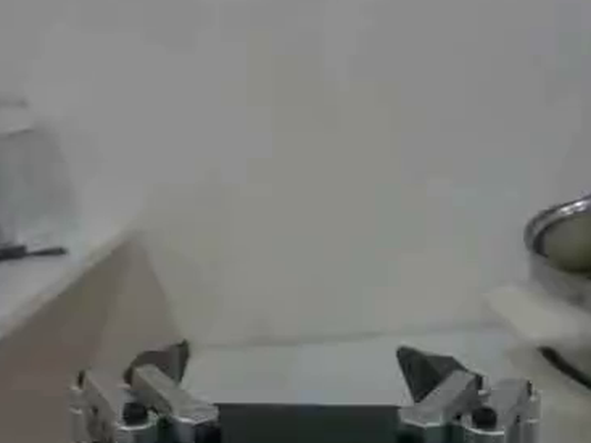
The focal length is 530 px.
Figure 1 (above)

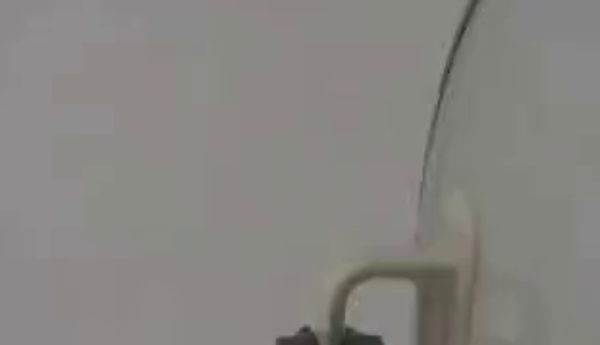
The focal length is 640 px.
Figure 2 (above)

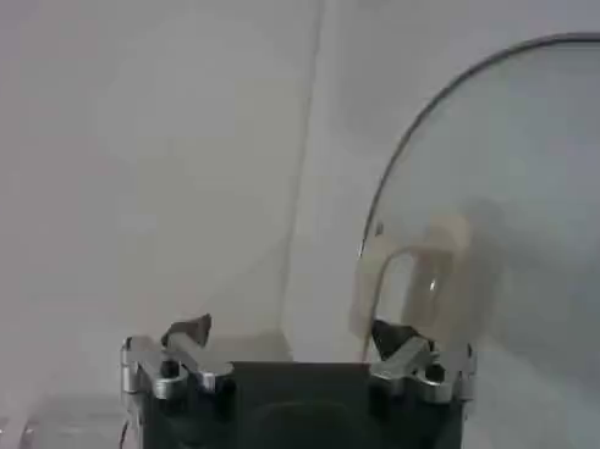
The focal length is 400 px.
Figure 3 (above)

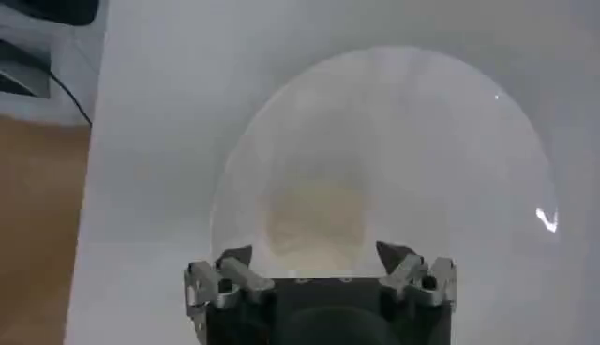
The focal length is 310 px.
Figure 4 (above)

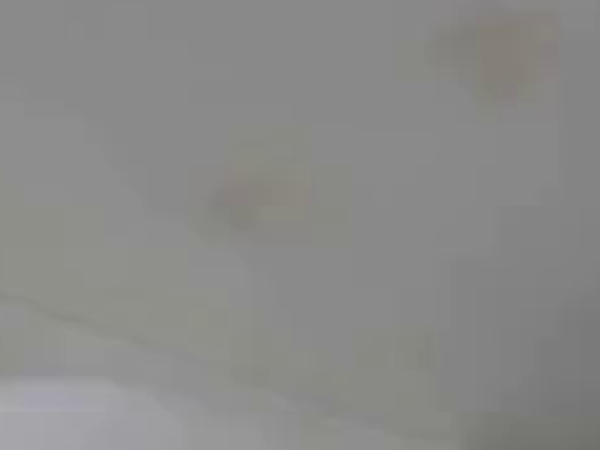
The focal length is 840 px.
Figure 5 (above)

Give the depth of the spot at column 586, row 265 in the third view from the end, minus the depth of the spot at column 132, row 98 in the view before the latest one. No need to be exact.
-6 cm.

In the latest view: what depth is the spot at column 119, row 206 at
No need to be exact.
69 cm.

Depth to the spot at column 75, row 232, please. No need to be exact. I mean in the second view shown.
57 cm.

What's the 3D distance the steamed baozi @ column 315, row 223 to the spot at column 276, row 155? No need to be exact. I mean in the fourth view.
7 cm.

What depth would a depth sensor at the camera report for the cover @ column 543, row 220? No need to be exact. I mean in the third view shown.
20 cm.

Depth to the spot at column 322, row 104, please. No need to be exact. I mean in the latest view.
69 cm.

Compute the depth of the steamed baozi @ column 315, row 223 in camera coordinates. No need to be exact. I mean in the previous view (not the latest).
26 cm.

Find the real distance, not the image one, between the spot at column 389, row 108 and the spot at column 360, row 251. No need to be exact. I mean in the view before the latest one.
13 cm.

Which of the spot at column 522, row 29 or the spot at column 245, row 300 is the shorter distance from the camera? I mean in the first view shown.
The spot at column 522, row 29.

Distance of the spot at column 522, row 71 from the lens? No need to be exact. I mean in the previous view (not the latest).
29 cm.

